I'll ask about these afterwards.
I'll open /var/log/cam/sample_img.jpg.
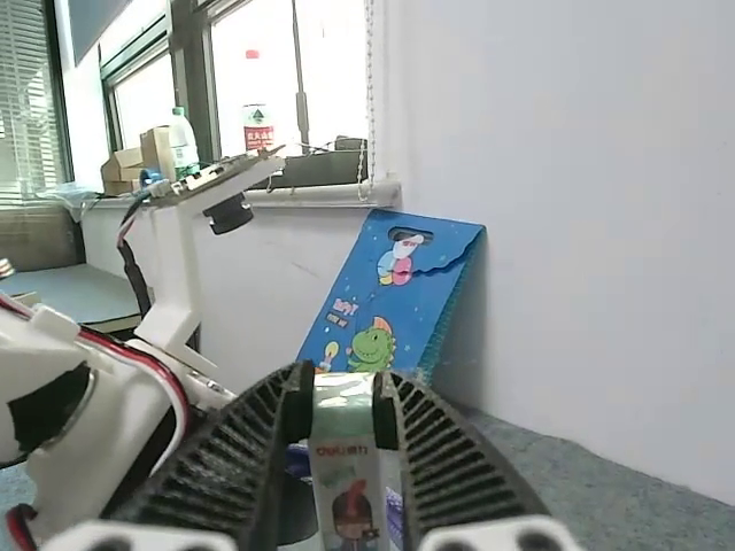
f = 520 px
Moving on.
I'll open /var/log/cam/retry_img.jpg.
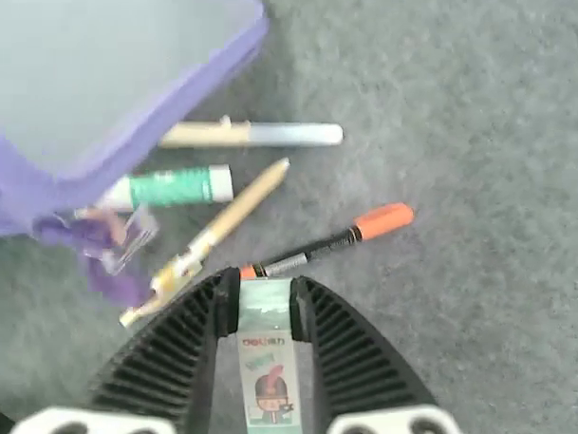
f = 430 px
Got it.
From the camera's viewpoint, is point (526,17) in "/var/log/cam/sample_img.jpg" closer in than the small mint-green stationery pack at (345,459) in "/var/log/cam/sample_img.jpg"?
no
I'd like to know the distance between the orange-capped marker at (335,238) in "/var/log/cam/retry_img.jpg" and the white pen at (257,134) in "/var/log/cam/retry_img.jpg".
8.6 centimetres
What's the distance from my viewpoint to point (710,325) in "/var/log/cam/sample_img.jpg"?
42.2 centimetres
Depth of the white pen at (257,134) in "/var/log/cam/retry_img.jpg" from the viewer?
27.8 centimetres
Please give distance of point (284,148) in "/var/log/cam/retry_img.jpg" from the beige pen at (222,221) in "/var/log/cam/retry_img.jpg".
6.5 centimetres
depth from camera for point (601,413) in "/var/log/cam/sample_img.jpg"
50.5 centimetres
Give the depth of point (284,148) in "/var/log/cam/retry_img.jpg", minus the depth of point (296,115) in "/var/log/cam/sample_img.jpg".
-73.7 centimetres
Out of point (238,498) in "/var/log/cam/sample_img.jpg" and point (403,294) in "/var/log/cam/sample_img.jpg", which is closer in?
point (238,498) in "/var/log/cam/sample_img.jpg"
